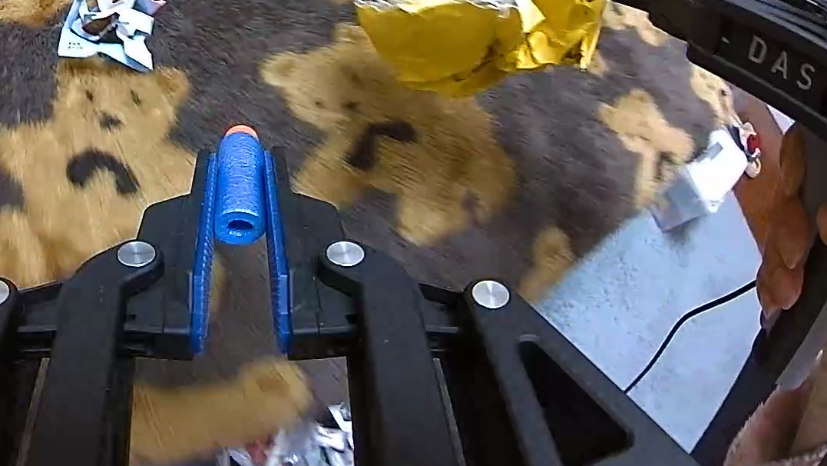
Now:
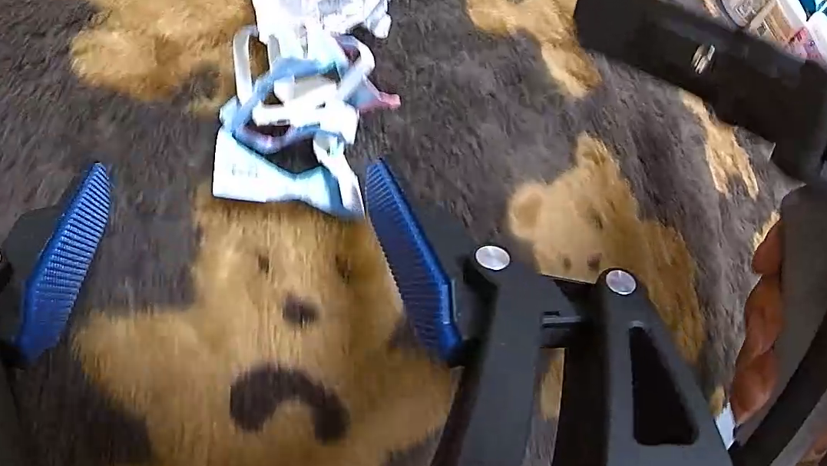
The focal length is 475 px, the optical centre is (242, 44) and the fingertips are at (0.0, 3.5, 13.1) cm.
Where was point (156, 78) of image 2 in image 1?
[39, 15]
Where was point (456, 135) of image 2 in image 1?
[225, 27]
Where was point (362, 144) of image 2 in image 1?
[155, 35]
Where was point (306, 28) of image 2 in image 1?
out of view
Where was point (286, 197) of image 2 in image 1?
[98, 57]
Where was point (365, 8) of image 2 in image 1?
out of view
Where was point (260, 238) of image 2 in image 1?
[89, 84]
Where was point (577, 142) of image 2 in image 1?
[336, 27]
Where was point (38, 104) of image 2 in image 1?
out of view
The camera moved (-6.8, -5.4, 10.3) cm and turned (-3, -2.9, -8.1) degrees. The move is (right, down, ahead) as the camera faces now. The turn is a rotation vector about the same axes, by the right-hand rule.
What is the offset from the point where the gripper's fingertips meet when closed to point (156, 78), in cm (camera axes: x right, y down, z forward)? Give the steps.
Same point in image 1: (39, 15)
Lens distortion: small
Corrected for the turn = (39, 15) rotated by (3, 2.9, 8.1) degrees = (73, -35)
Disparity in y = -35 - 78 = -113 px
Pixels from centre = -35 - 44 = -79 px
Depth = (focal length · move down - pixels from centre · move ahead) / disparity = (475 · (-5.4) - (-79) · 10.3) / (-113) = (-2565 - (-813.7)) / (-113) = -1751.3 / (-113) = 15.5 cm
Right of the camera = (x - centre x) · depth / focal length = (156 - 242) · 15.5 / 475 = -2.8 cm
Down from the camera = (y - centre y) · depth / focal length = (78 - 44) · 15.5 / 475 = 1.1 cm
From the fingertips = (right, down, depth) - fingertips = (-2.8, 1.1, 15.5) - (0.0, 3.5, 13.1) = (-2.8, -2.4, 2.4) cm
Is that point where the fingertips would close? no
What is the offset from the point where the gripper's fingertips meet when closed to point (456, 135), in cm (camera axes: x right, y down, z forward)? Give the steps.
Same point in image 1: (225, 27)
Lens distortion: too large to triangulate
Estimated depth ≈ 15.0 cm
Right of the camera ≈ 7.4 cm
Down from the camera ≈ 3.2 cm
From the fingertips = (right, down, depth) - fingertips = (7.4, 3.2, 15.0) - (0.0, 3.5, 13.1) = (7.4, -0.3, 1.9) cm
Is that point where the fingertips would close? no
